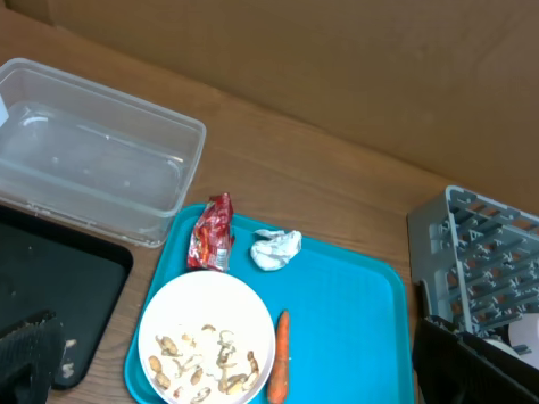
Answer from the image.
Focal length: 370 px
| gap fingertips the small orange carrot | 44.3cm. |
